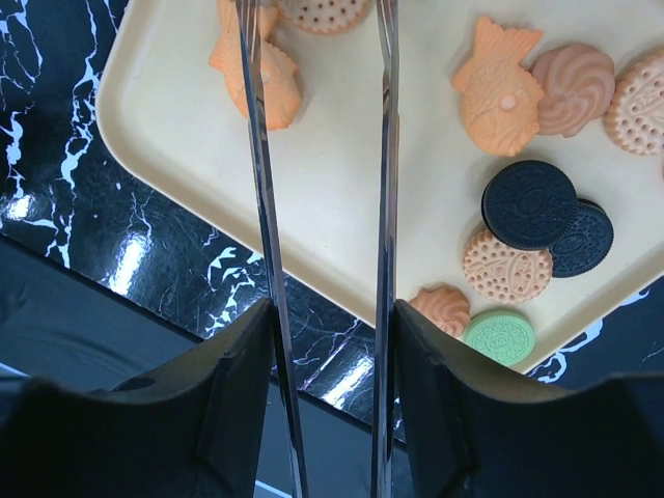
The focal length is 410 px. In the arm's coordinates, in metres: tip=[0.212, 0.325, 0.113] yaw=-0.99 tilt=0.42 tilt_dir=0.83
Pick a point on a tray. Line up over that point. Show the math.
Tray: at (171, 125)
Going straight down, the gripper lands at: (351, 210)
Error right in the picture ~ -0.100 m
Error up in the picture ~ 0.049 m
Picture right, in the arm's axes = (cos(yaw), sin(yaw)) = (cos(-0.99), sin(-0.99)) = (0.549, -0.836)
Picture up, in the arm's axes = (-sin(yaw), cos(yaw)) = (0.836, 0.549)
Move = error right * picture right + error up * picture up = -0.100 * (0.549, -0.836) + 0.049 * (0.836, 0.549) = (-0.014, 0.111) m
New position = tip + move = (0.212, 0.325) + (-0.014, 0.111) = (0.198, 0.436) m
Length of the move = sqrt((-0.014)**2 + 0.111**2) = 0.112 m
Lined up before the move (within 0.02 m)? 0.112 >= 0.02, so no
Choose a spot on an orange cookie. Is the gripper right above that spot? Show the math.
Orange cookie: at (508, 275)
Going straight down, the gripper lands at: (351, 210)
Error right in the picture ~ 0.091 m
Error up in the picture ~ -0.030 m
Picture right, in the arm's axes = (cos(yaw), sin(yaw)) = (cos(-0.99), sin(-0.99)) = (0.549, -0.836)
Picture up, in the arm's axes = (-sin(yaw), cos(yaw)) = (0.836, 0.549)
Move = error right * picture right + error up * picture up = 0.091 * (0.549, -0.836) + (-0.030) * (0.836, 0.549) = (0.025, -0.093) m
New position = tip + move = (0.212, 0.325) + (0.025, -0.093) = (0.237, 0.232) m
Length of the move = sqrt(0.025**2 + (-0.093)**2) = 0.096 m
Lined up (within 0.02 m)? 0.096 >= 0.02, so no
